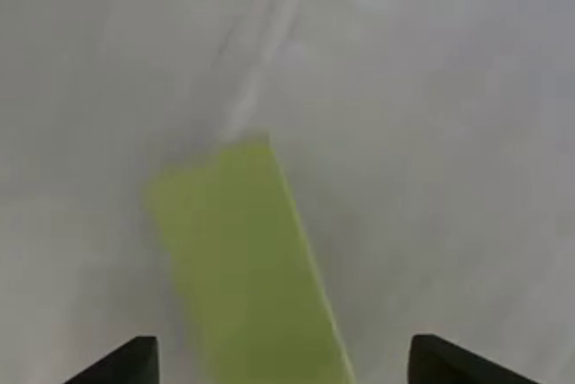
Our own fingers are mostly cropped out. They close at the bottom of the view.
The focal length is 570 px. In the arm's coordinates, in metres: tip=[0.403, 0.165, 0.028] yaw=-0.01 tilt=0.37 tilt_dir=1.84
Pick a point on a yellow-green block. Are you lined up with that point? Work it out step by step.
Yellow-green block: at (251, 286)
Spot straight below the gripper: (298, 355)
Gap right in the picture ≈ -0.010 m
Gap up in the picture ≈ 0.015 m
Picture right, in the arm's axes = (cos(yaw), sin(yaw)) = (cos(-0.01), sin(-0.01)) = (1.000, -0.010)
Picture up, in the arm's axes = (-sin(yaw), cos(yaw)) = (0.010, 1.000)
Move = gap right · picture right + gap up · picture up = -0.010 · (1.000, -0.010) + 0.015 · (0.010, 1.000) = (-0.010, 0.015) m
Target = tip + move = (0.403, 0.165) + (-0.010, 0.015) = (0.393, 0.180) m
Distance to move = √((-0.010)² + 0.015²) = 0.018 m
Lined up (within 0.02 m)? 0.018 < 0.02, so yes
